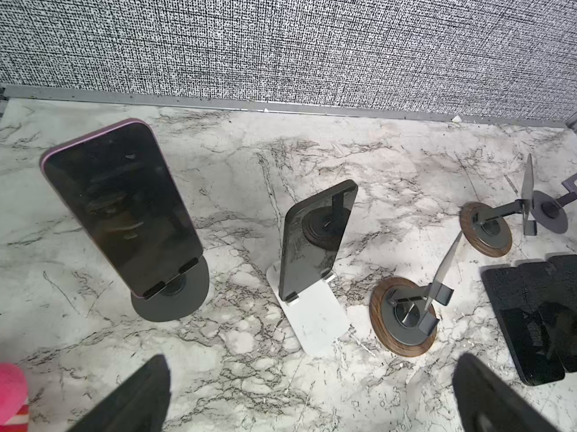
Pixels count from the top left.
Question: Swinging the camera right or left: which one points it more at the dark round-based phone stand located at (180,298)?
[a] right
[b] left
Answer: b

Question: With the gripper at the image centre, which of its sides is less likely to bump the purple-edged phone, left or right?
[a] left
[b] right
Answer: b

